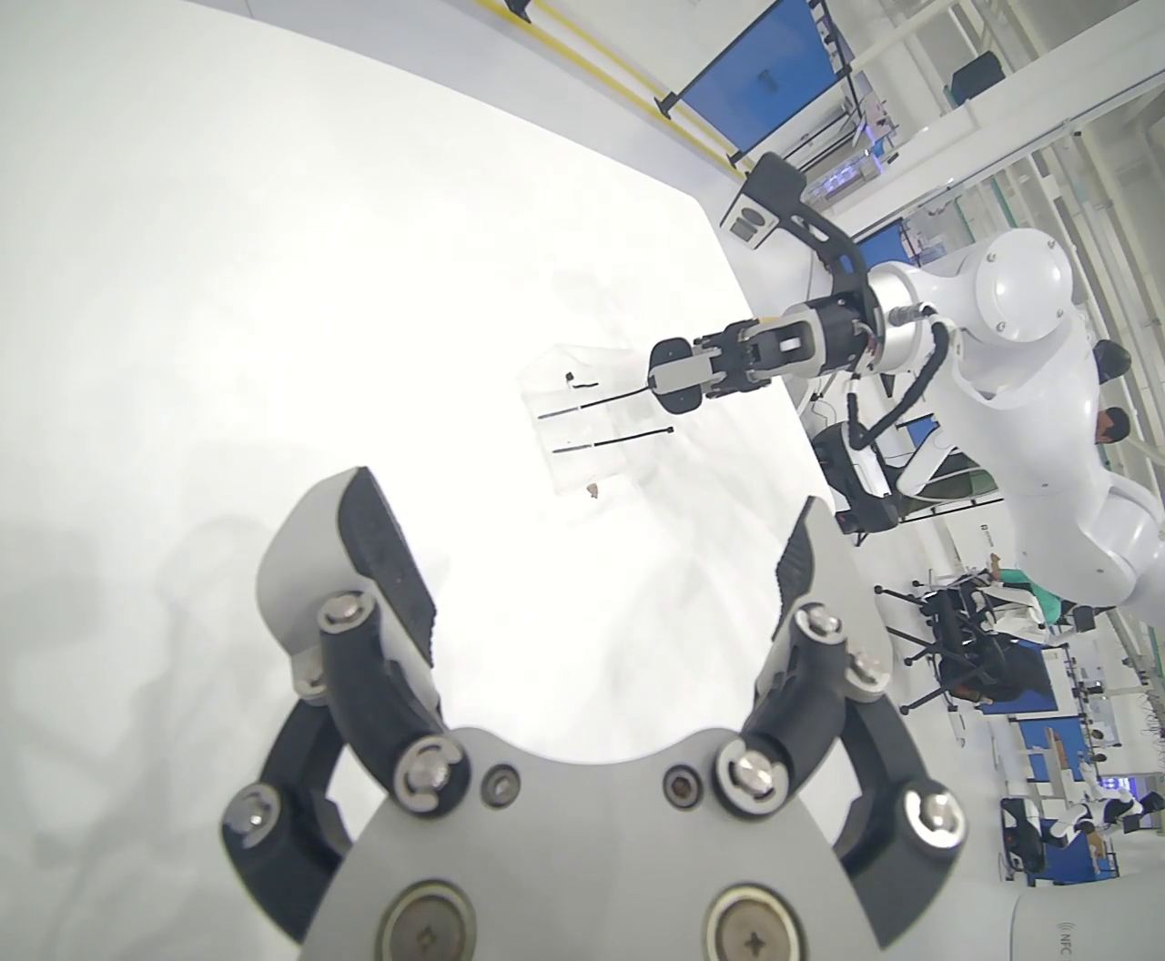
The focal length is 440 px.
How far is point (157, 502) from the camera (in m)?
0.15
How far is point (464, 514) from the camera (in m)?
0.24
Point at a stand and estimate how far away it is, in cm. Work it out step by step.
Position in the image: (586, 360)
Edges: (556, 346), (626, 468)
Span in the image = √((626 - 556)² + (468 - 346)²) = 141 px
Actual span ≈ 11.5 cm
Depth = focal length · actual span / span in the image = 440 · 11.5 / 141 = 35.9 cm
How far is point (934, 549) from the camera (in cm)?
389.4
